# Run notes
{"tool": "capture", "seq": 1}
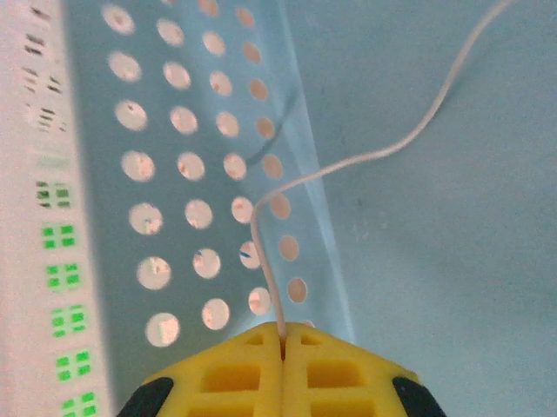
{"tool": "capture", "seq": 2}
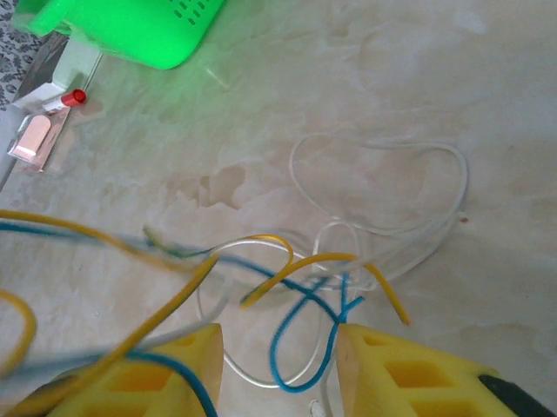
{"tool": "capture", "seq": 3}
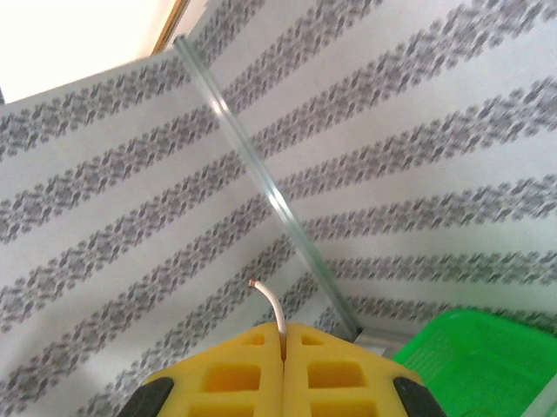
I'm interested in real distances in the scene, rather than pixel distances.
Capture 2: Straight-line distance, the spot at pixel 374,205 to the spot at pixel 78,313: 0.23 m.
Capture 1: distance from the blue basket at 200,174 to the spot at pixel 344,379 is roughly 0.07 m
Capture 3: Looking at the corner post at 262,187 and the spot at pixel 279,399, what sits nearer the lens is the spot at pixel 279,399.
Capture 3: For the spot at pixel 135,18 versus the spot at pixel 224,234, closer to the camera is the spot at pixel 224,234.
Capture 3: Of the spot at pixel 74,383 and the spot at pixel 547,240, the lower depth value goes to the spot at pixel 547,240.
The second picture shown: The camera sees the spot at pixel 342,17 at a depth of 0.19 m.
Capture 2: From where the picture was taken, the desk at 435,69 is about 0.14 m away.
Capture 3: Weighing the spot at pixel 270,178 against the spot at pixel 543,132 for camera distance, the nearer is the spot at pixel 543,132.
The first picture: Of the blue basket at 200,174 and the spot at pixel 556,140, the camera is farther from the blue basket at 200,174.
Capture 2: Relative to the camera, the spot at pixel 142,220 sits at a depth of 0.24 m.
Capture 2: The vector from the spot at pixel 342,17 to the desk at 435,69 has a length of 0.07 m.
